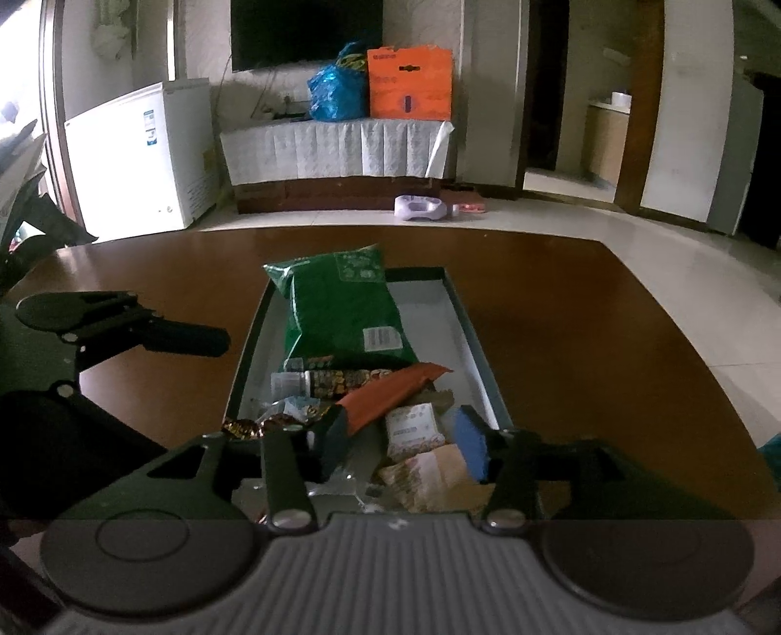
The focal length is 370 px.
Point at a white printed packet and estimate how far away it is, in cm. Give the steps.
Pixel: (415, 429)
Edges: (387, 439), (436, 421)
Apparent size = √((436 - 387)² + (439 - 421)²) = 52 px
Actual size ≈ 3.1 cm
Depth = focal length · actual size / apparent size = 370 · 3.1 / 52 = 22.1 cm
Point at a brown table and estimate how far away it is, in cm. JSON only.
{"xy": [586, 341], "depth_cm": 37.6}
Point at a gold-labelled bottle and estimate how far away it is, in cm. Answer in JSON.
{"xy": [332, 384], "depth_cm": 25.3}
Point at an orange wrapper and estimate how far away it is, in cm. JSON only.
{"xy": [391, 391], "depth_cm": 21.8}
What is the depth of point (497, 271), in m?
0.493
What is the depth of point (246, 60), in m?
1.848
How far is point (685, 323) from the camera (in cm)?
140.2
